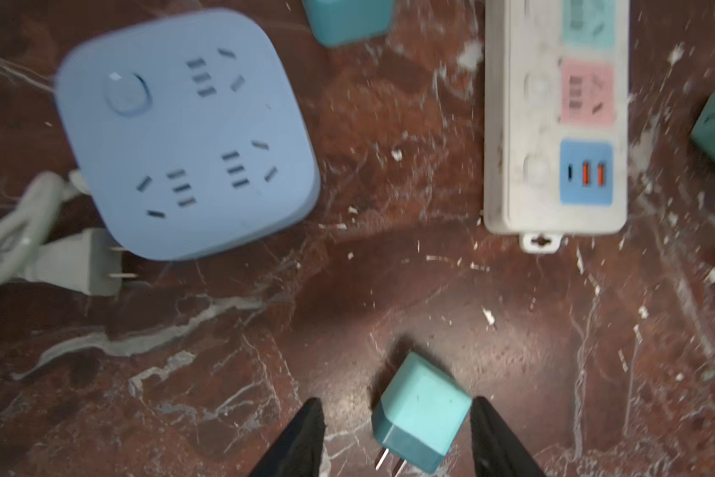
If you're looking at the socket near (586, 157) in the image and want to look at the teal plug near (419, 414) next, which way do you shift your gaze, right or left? left
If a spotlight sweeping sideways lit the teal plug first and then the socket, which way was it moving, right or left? right
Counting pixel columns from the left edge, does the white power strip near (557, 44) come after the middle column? yes
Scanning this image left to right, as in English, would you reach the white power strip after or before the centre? after
